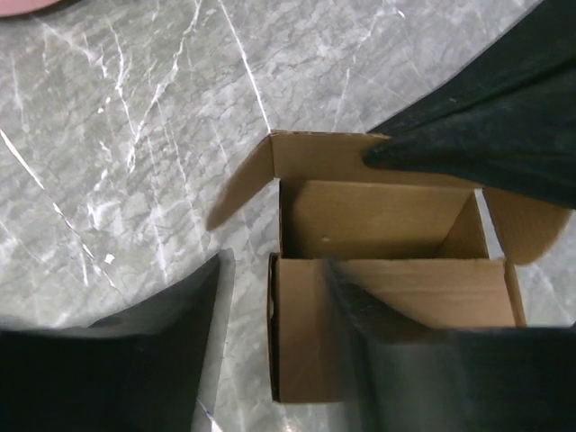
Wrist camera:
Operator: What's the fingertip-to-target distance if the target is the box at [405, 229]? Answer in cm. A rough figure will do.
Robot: 8 cm
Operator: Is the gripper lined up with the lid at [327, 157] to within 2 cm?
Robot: no
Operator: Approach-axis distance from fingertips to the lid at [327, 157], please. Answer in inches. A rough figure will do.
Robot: 1 in
